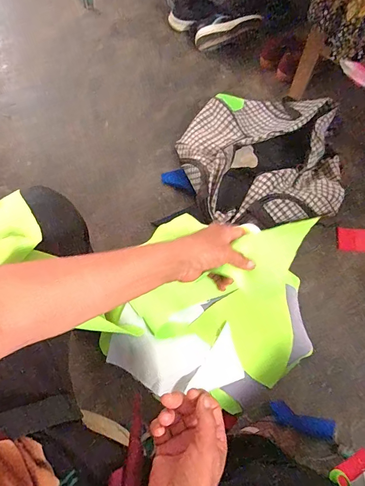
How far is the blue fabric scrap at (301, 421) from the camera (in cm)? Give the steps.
Opposite edges: (269, 407), (335, 432)
Physical size ≈ 15.7 cm
Size in pixels = sqrt((335 - 269)^2 + (432 - 407)^2) = 71 px
Focal length ≈ 350 px
Depth = focal length * physical size / size in pixels = 350 * 15.7 / 71 = 77.4 cm
